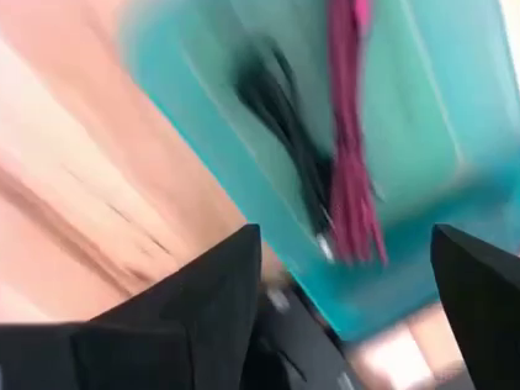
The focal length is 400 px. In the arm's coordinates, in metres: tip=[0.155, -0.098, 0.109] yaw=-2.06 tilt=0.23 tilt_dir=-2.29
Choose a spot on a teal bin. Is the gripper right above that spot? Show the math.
Teal bin: at (449, 145)
Going straight down, the gripper lands at: (286, 120)
Offset right in the image ~ 0.105 m
Offset up in the image ~ -0.025 m
Image right, in the arm's axes = (cos(yaw), sin(yaw)) = (cos(-2.06), sin(-2.06)) = (-0.470, -0.883)
Image up, in the arm's axes = (-sin(yaw), cos(yaw)) = (0.883, -0.470)
Move = offset right * image right + offset up * image up = 0.105 * (-0.470, -0.883) + (-0.025) * (0.883, -0.470) = (-0.071, -0.081) m
New position = tip + move = (0.155, -0.098) + (-0.071, -0.081) = (0.084, -0.179) m
Length of the move = sqrt((-0.071)**2 + (-0.081)**2) = 0.108 m
Lined up (within 0.02 m)? 0.108 >= 0.02, so no
